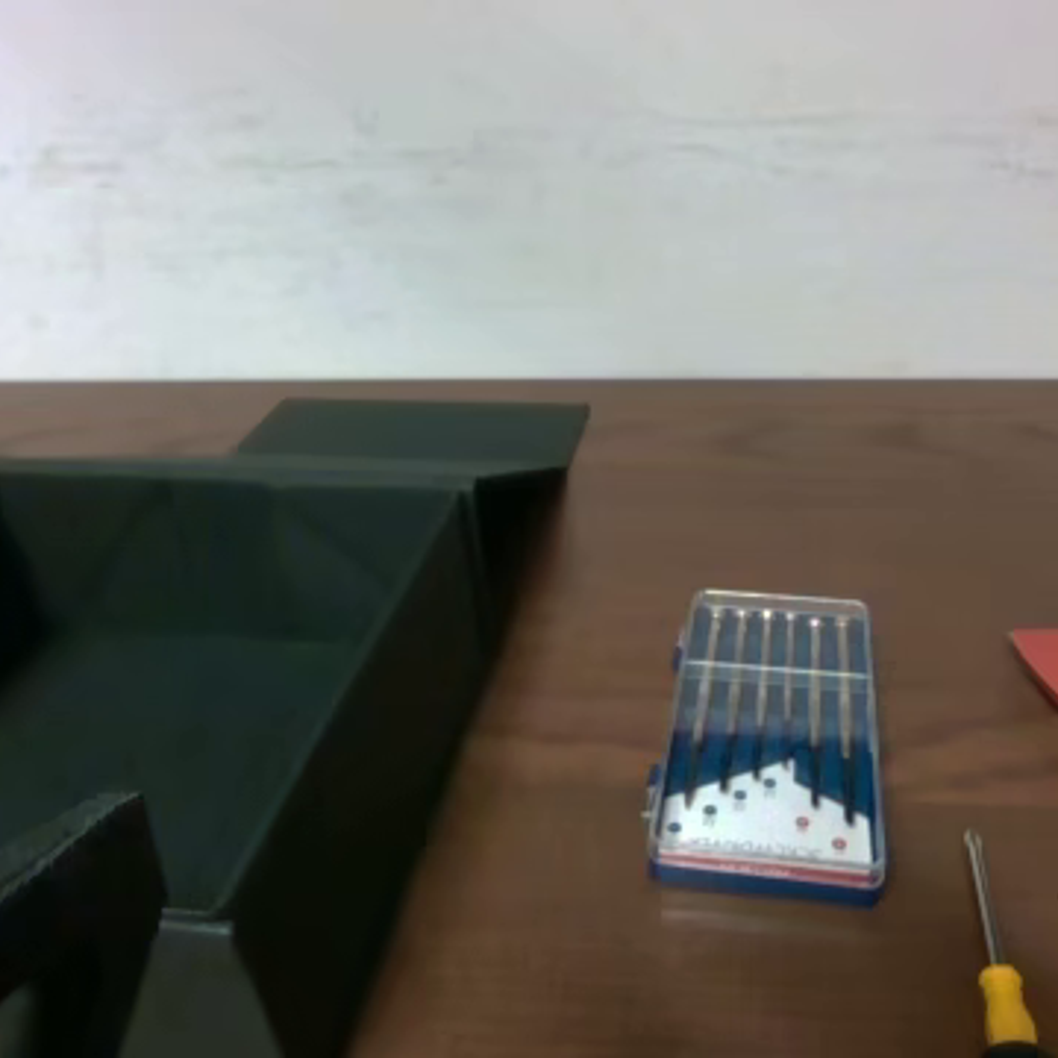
### If a spotlight crossed the photo starting at the left edge, would it light the screwdriver-bit case at pixel (768, 777) before or after lighting the centre?
after

### Assuming x increases rightward, does the screwdriver-bit case at pixel (768, 777) have a smaller x-coordinate than the image's centre pixel?
no

